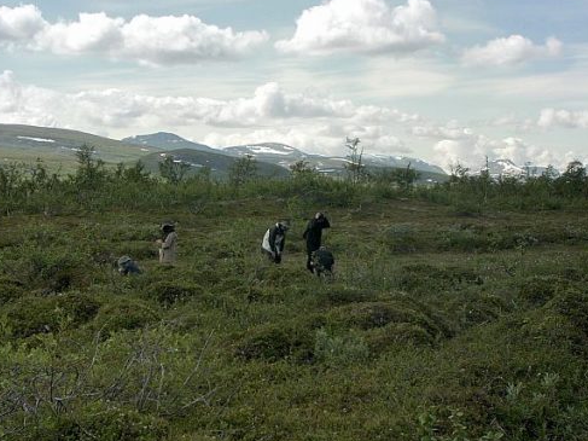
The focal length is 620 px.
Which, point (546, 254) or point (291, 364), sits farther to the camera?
point (546, 254)

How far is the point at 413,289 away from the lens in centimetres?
1857

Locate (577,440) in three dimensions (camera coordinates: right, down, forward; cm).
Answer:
(340, 264, 789)

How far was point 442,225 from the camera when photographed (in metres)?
39.5

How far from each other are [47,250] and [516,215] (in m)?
40.5

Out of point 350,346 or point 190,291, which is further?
point 190,291

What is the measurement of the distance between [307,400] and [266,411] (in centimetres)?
77

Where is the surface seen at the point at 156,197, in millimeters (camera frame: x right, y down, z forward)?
(-10840, -1801, 48405)

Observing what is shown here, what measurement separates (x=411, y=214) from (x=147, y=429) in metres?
44.2

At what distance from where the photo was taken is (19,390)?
8.04 m

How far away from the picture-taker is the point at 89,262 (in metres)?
20.2

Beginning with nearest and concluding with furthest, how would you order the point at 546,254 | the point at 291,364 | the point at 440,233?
the point at 291,364
the point at 546,254
the point at 440,233

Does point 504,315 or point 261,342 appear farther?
point 504,315

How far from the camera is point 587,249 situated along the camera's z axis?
28882mm

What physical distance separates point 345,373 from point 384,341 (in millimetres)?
1810

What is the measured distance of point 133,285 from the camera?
16786 millimetres

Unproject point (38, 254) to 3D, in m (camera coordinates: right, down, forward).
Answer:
(-7.79, 1.03, 18.60)

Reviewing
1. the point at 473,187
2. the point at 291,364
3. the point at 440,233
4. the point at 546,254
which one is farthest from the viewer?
the point at 473,187

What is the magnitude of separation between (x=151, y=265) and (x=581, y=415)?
15898mm

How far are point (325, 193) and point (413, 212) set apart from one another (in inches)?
332

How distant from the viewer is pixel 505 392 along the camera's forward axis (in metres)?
9.74

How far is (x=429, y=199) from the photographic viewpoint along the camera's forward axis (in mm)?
60728

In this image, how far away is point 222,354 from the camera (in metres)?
11.2
